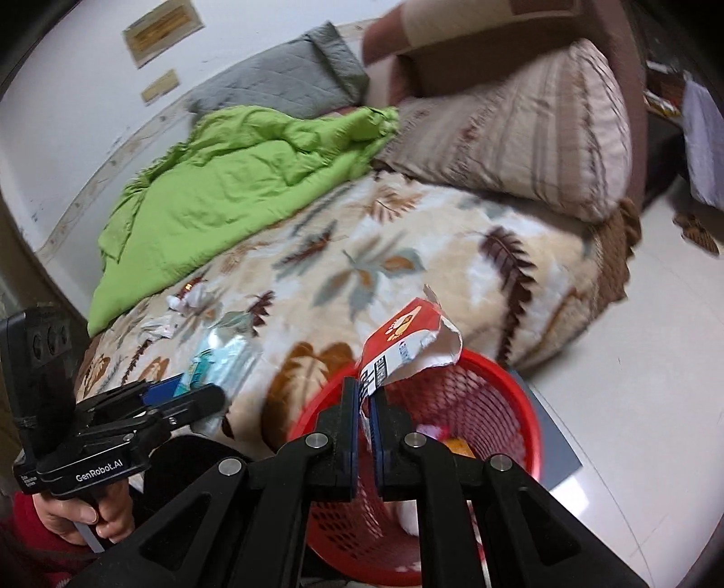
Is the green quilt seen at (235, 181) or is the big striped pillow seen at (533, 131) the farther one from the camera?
the green quilt
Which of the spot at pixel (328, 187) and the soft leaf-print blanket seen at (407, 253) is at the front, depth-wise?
the soft leaf-print blanket seen at (407, 253)
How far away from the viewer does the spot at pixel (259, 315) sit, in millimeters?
399 mm
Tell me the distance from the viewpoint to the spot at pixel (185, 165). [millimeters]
797 mm
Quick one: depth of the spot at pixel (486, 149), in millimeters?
365 mm
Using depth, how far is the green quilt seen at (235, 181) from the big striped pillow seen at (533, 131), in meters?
0.790 m
